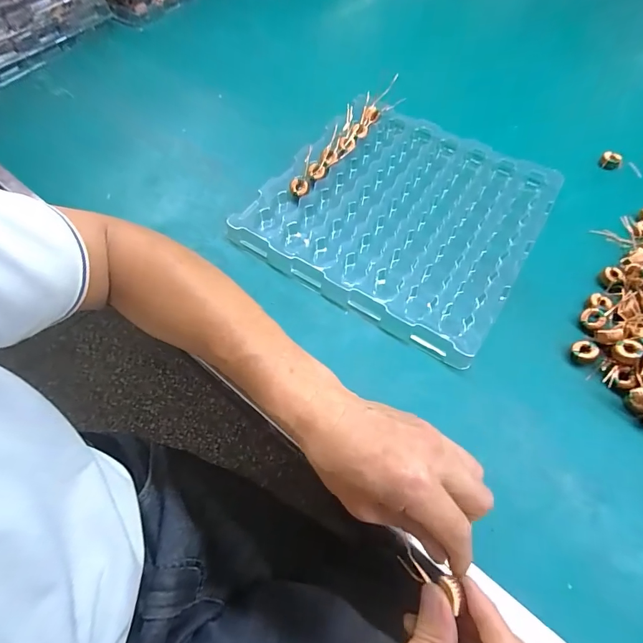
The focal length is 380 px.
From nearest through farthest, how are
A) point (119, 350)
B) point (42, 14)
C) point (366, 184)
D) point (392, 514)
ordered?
point (392, 514) → point (366, 184) → point (42, 14) → point (119, 350)

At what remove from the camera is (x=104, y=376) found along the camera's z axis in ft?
3.556

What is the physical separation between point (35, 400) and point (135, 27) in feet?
2.103

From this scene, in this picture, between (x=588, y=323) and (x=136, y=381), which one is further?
(x=136, y=381)

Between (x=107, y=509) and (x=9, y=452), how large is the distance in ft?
0.356

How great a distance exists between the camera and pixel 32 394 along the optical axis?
0.936 ft

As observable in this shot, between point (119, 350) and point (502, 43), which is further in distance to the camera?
point (119, 350)

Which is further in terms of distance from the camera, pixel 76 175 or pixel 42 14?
pixel 42 14

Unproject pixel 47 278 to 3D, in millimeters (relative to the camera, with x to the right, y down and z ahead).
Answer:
(-186, -29, 262)

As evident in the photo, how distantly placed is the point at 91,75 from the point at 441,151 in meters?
0.527

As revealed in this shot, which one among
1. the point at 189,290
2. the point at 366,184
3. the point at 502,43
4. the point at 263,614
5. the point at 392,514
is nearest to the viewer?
the point at 392,514

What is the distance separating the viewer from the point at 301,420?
0.256 m

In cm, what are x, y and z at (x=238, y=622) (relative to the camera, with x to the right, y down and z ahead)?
(-7.8, 28.2, 36.2)

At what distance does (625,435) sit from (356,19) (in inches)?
33.07

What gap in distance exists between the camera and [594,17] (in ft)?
2.652

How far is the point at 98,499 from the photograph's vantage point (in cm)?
32.6

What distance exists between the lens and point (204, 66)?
2.059 ft

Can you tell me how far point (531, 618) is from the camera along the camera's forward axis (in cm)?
27.1

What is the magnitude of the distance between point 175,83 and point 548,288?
0.603 meters

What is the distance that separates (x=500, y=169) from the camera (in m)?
0.474

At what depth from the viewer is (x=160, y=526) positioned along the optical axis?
1.193ft

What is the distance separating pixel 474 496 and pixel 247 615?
0.892ft

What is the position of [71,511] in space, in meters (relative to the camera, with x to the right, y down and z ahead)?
(-0.196, 0.149, 0.303)
